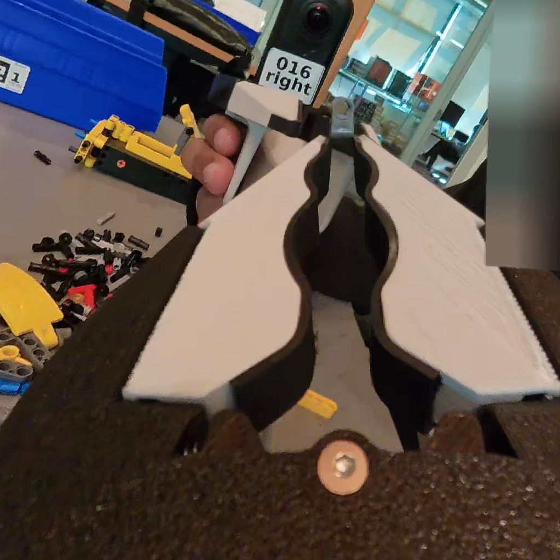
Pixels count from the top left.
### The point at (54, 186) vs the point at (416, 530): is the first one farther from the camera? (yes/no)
yes

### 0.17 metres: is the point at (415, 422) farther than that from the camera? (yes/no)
no

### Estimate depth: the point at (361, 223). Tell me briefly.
0.415 metres, roughly.

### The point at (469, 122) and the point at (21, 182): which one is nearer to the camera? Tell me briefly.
Looks like the point at (21, 182).

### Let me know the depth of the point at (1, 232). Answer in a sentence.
I'd say 0.316 metres.

